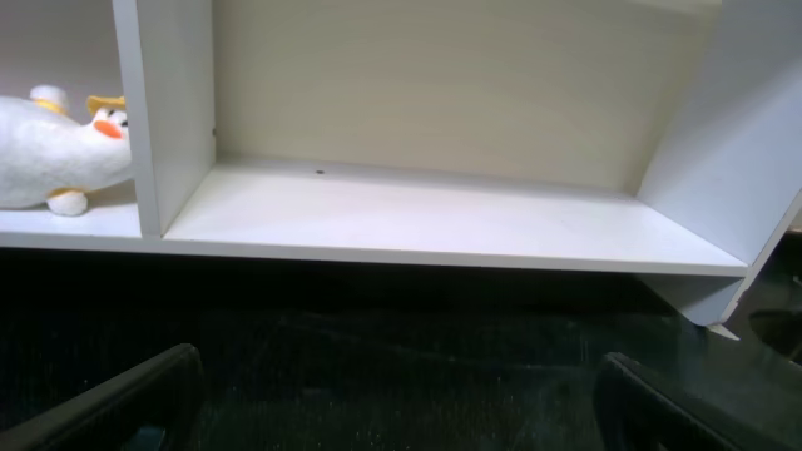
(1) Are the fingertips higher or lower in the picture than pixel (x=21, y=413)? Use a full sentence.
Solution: In the picture, the fingertips appear higher than pixel (x=21, y=413).
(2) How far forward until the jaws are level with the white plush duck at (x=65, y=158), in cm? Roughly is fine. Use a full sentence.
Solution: The forward offset of the white plush duck at (x=65, y=158) from the gripper's fingertips along the approach axis is 21 cm.
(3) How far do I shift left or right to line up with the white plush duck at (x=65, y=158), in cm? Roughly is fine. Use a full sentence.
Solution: To line the gripper up with the white plush duck at (x=65, y=158), it needs to move 24 cm left.
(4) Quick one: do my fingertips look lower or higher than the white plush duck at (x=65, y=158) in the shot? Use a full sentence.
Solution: In the shot, the fingertips appear lower than the white plush duck at (x=65, y=158).
